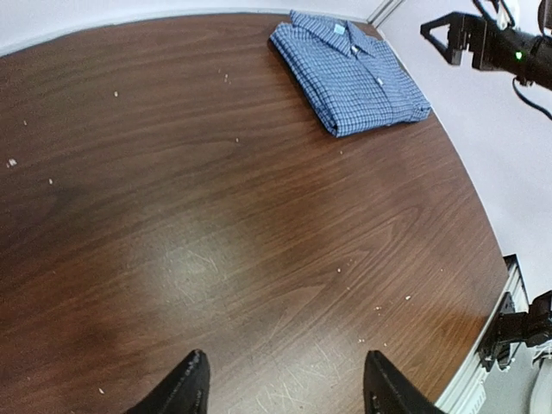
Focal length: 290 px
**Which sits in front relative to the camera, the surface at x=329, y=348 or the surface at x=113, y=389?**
The surface at x=113, y=389.

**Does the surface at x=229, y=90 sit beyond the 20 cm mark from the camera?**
Yep.

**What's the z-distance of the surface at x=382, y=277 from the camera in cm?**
36.0 cm.

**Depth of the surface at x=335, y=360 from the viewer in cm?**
29.7 cm.

